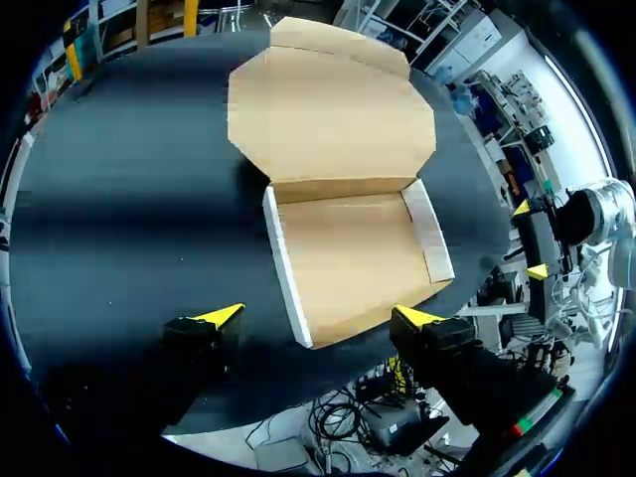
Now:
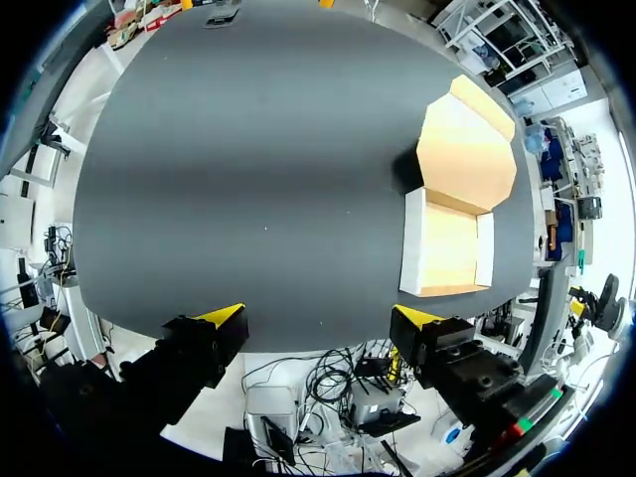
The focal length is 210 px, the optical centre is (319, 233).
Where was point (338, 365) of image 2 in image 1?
[335, 400]
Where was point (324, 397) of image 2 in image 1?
[337, 433]
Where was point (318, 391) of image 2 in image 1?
[327, 430]
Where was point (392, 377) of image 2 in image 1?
[402, 389]
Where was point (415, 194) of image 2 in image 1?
[266, 202]
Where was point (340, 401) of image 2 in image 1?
[357, 432]
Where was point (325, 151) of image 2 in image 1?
[149, 193]
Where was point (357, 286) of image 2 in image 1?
hidden
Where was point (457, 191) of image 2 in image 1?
[340, 168]
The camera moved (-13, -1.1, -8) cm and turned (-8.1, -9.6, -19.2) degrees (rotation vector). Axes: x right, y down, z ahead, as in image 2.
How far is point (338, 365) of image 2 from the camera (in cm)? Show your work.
In image 1: (335, 400)
Lens distortion: too large to triangulate
Estimated depth ~ 91.5 cm
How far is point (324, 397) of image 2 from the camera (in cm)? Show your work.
In image 1: (337, 433)
Lens distortion: too large to triangulate
Estimated depth ~ 87.1 cm
